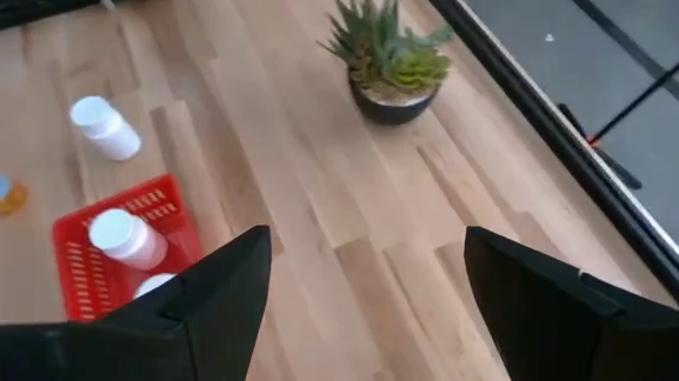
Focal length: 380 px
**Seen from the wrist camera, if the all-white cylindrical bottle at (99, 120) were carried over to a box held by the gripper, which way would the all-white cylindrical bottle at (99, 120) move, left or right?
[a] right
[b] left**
[a]

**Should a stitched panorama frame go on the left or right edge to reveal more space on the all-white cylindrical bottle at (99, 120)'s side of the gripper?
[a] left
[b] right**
[a]

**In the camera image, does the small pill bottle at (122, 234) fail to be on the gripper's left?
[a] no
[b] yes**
[a]

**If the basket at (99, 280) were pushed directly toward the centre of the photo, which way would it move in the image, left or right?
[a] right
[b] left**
[a]

